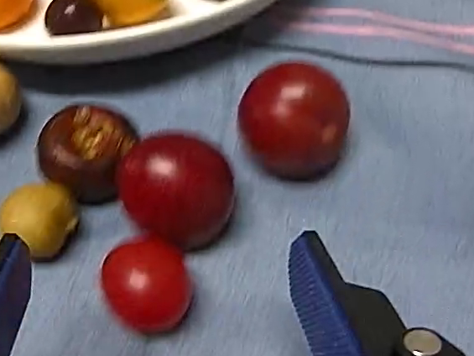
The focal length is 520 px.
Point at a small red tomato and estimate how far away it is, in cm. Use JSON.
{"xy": [147, 284], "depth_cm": 14.3}
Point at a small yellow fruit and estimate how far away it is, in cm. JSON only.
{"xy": [38, 219], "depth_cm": 16.7}
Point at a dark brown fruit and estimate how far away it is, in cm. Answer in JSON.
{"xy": [86, 152], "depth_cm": 18.8}
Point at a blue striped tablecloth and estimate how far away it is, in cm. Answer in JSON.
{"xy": [464, 152], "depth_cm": 18.1}
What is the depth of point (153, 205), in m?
0.159
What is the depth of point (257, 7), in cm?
22.9
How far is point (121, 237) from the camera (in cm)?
18.1
